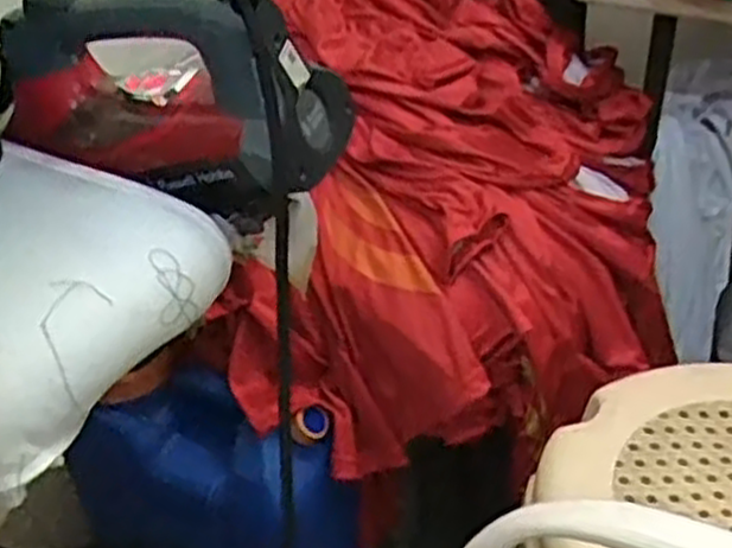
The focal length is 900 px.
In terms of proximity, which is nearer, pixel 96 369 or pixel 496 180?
pixel 96 369

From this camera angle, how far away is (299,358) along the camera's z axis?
3.003 feet

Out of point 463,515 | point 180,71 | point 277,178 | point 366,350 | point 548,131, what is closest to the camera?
point 277,178

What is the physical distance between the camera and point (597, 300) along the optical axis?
0.927 m

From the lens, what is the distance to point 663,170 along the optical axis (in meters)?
1.096

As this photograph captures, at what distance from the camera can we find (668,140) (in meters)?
1.093

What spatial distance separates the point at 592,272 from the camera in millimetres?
927

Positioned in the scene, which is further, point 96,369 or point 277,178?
point 277,178

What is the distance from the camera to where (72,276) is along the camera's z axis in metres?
0.492

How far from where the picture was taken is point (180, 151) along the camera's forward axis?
58.9cm

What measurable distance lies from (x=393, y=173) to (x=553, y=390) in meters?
0.267

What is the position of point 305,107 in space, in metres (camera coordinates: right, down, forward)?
(-0.040, -0.109, 0.587)

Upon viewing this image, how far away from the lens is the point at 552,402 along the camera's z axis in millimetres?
891

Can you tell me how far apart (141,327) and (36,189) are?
0.131 metres

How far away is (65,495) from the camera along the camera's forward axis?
1.057 metres

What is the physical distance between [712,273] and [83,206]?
97.1 cm

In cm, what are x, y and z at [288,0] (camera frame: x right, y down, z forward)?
(-9.2, -32.4, 106.8)

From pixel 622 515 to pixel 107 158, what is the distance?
1.302ft

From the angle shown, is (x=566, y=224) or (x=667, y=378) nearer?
(x=667, y=378)

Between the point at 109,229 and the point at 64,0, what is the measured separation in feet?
0.561

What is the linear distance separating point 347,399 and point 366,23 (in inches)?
17.14

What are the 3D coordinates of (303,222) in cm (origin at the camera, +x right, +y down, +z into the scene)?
(-4.9, -4.0, 69.2)

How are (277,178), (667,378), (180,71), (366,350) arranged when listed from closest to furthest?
(277,178)
(180,71)
(667,378)
(366,350)
